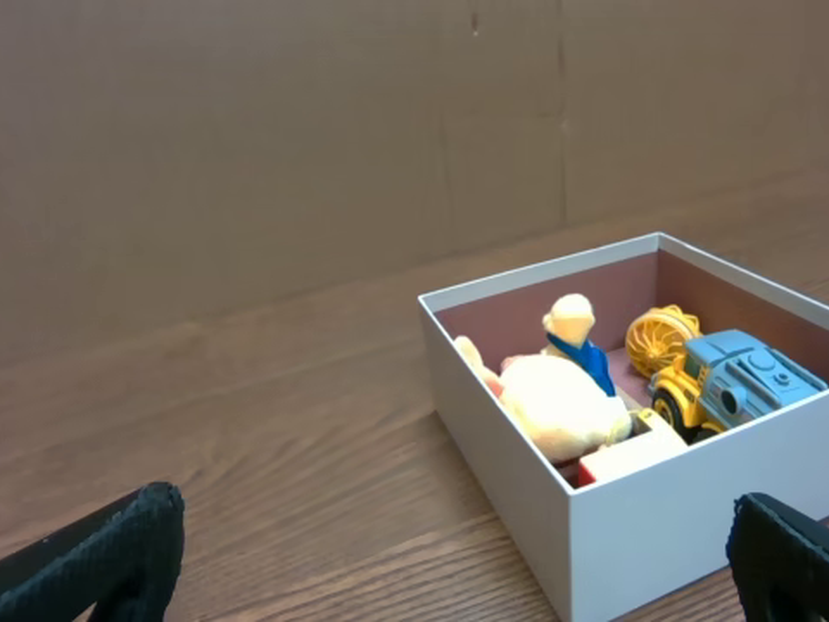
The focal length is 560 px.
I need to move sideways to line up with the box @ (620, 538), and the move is 6.5 cm right.
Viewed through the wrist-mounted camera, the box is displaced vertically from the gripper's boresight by 10.8 cm down.
